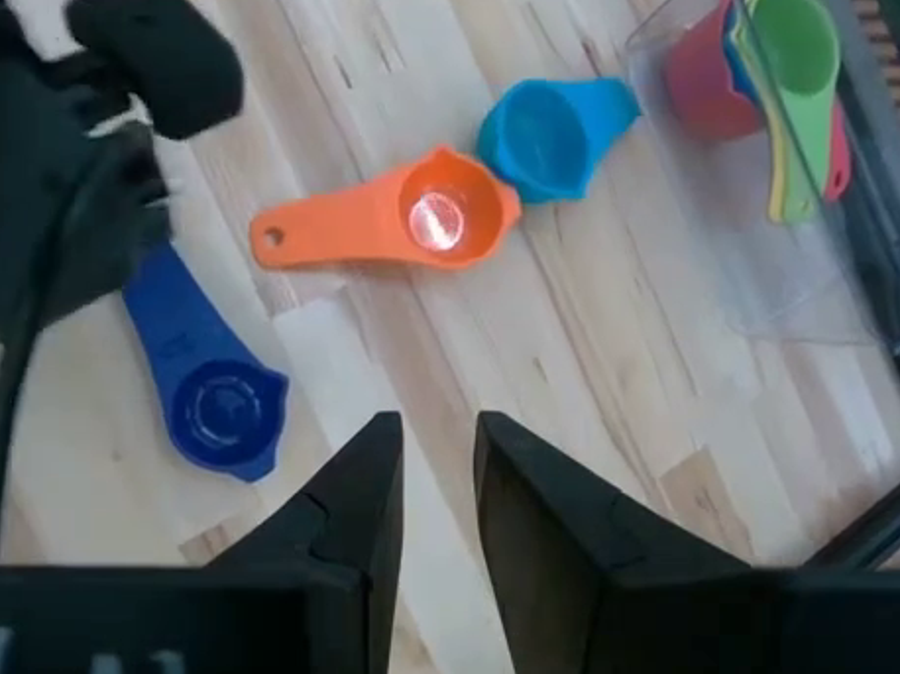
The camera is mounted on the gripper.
- Is the gripper currently to the right of the dark blue cup seen at <223, 407>, so that it must move left? (Y/N)
- Y
- With 3 inches more along my pointing direction, would I still be short of the dark blue cup seen at <223, 407>? (Y/N)
- Y
